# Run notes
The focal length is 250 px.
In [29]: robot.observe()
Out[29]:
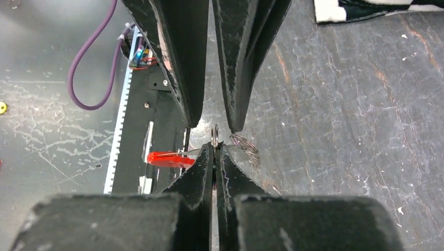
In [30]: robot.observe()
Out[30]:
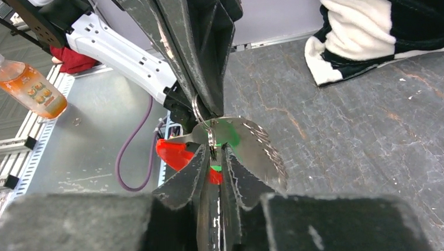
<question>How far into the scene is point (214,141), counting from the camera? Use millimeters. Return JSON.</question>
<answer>{"result_mm": 146}</answer>
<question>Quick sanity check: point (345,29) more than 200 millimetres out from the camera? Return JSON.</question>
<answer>{"result": true}</answer>
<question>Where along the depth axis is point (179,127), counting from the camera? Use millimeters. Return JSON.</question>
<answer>{"result_mm": 578}</answer>
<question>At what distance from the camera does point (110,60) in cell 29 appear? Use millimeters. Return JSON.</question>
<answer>{"result_mm": 476}</answer>
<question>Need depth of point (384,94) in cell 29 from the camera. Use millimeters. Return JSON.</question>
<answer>{"result_mm": 446}</answer>
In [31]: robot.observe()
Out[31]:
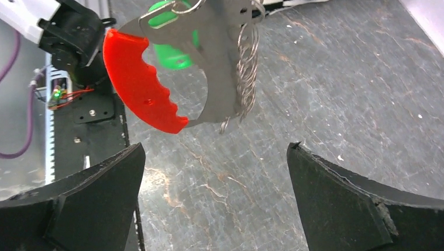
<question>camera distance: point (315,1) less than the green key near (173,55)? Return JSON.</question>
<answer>{"result": false}</answer>
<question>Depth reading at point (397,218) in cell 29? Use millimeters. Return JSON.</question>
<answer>{"result_mm": 401}</answer>
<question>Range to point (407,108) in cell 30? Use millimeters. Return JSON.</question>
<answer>{"result_mm": 478}</answer>
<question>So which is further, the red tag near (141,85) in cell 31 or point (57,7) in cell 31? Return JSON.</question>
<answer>{"result": "point (57,7) in cell 31"}</answer>
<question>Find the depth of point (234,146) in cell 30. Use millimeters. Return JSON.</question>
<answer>{"result_mm": 156}</answer>
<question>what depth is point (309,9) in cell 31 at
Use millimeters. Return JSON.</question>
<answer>{"result_mm": 597}</answer>
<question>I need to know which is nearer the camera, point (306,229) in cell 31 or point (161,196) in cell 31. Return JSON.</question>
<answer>{"result": "point (306,229) in cell 31"}</answer>
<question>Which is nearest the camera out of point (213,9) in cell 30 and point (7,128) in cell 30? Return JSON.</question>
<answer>{"result": "point (213,9) in cell 30"}</answer>
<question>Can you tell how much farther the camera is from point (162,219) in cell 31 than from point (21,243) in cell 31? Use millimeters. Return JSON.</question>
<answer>{"result_mm": 326}</answer>
